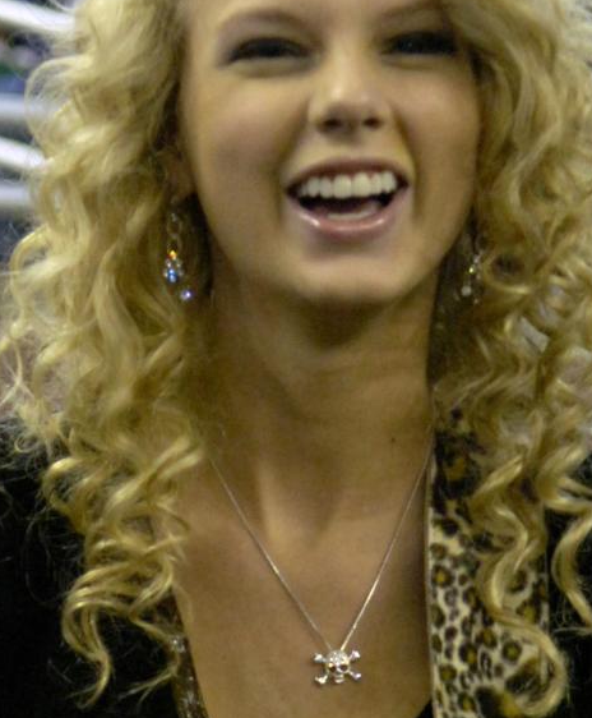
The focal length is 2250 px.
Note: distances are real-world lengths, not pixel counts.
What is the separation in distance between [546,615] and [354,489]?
183 millimetres

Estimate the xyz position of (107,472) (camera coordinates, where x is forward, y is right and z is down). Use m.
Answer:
(1.69, -0.14, 0.08)

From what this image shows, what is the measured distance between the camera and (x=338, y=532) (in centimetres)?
174

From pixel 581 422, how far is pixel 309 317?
24 cm

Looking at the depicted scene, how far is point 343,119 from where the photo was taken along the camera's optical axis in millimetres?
1607

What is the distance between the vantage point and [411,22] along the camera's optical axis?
1.67m

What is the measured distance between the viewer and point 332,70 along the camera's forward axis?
5.33ft

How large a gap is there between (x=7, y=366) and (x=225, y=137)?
0.30 metres

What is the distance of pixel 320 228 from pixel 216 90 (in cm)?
14

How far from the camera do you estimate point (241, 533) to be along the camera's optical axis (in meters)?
1.74

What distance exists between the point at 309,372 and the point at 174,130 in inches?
8.9

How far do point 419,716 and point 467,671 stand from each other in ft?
0.16

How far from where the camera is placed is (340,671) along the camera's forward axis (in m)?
1.67

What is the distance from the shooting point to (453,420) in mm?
1765

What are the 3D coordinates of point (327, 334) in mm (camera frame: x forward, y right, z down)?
(1704, 24, -19)

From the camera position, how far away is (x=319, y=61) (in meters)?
1.64

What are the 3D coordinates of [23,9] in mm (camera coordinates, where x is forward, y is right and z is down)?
(4579, -547, -701)

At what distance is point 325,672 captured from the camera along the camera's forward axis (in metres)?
1.67
